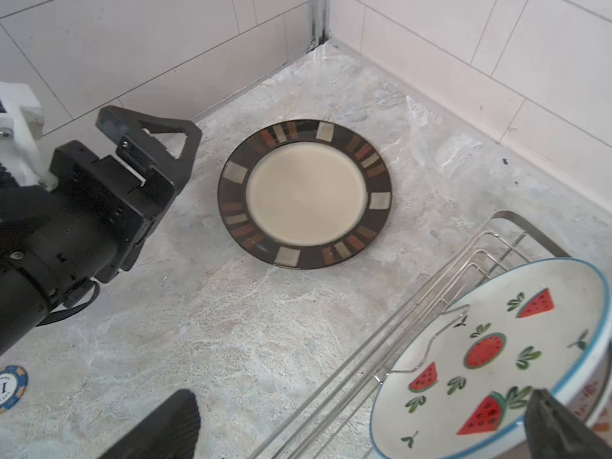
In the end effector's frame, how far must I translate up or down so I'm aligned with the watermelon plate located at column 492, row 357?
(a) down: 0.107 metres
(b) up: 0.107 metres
a
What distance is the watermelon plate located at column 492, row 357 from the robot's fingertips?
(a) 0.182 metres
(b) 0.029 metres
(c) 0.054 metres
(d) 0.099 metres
a
